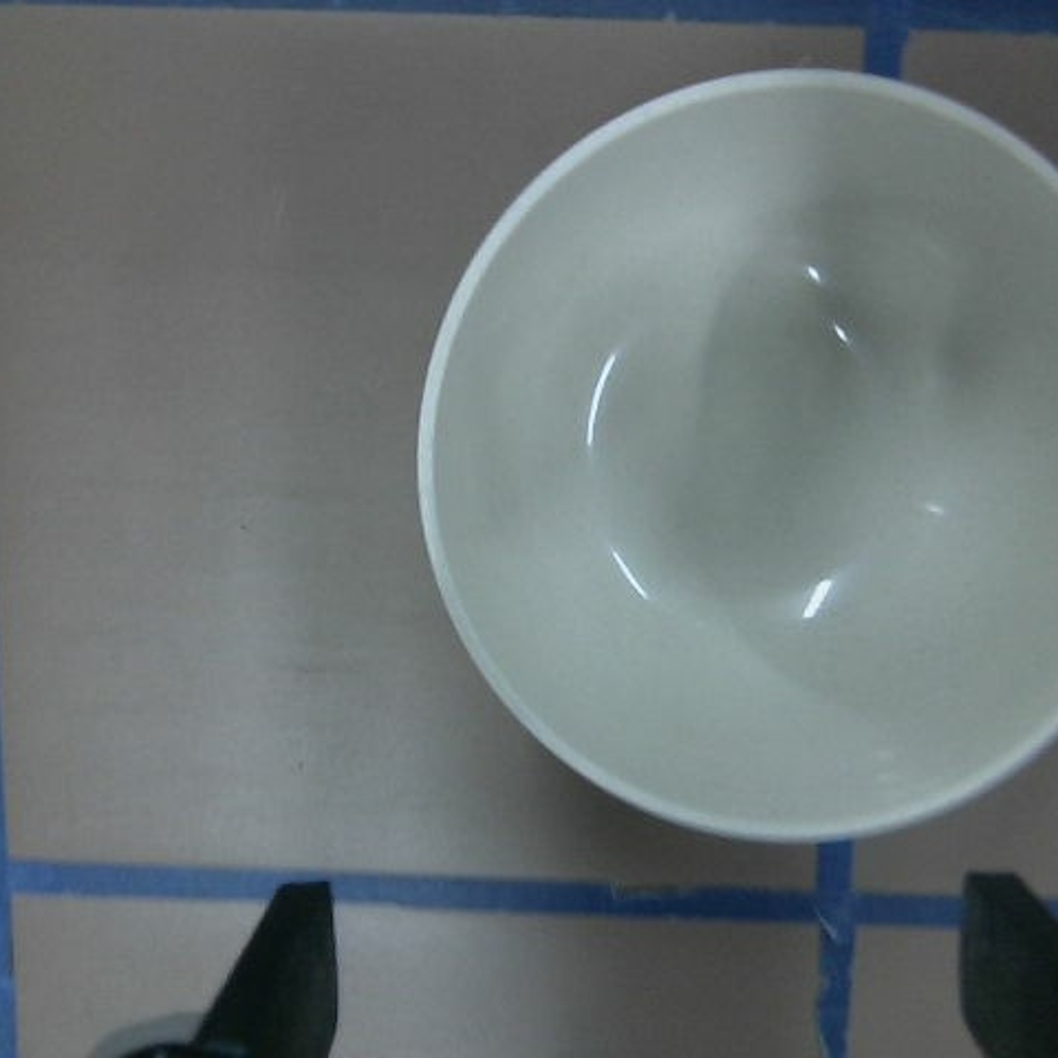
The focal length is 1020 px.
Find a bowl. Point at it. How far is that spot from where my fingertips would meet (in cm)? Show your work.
Where the fingertips would meet: pixel (640, 898), depth ≈ 16.0 cm
Bowl: pixel (799, 424), depth ≈ 27.1 cm
Ahead = object depth − fingertip depth = 27.1 − 16.0 = 11.1 cm
Right of the fingertips ≈ 5.0 cm
Down from the fingertips ≈ -8.6 cm
Distance = √(ahead² + right² + down²) = √(11.1² + 5.0² + (-8.6)²) = 14.9 cm
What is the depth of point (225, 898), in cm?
29.1
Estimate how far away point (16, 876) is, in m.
0.291
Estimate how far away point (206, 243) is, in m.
0.266
